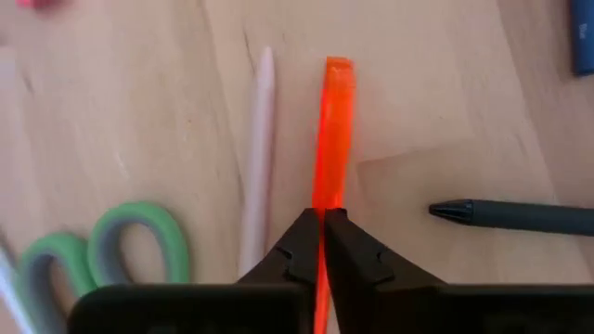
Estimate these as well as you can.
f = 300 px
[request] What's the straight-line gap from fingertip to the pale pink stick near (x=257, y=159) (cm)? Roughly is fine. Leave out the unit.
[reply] 4
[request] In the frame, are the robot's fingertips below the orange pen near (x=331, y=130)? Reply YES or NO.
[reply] YES
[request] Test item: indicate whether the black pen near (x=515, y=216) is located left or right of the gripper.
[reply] right
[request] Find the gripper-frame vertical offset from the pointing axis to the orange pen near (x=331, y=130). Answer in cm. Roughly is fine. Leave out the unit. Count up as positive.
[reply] 3
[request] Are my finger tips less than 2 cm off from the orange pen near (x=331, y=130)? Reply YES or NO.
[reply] NO
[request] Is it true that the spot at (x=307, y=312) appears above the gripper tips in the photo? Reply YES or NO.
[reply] NO
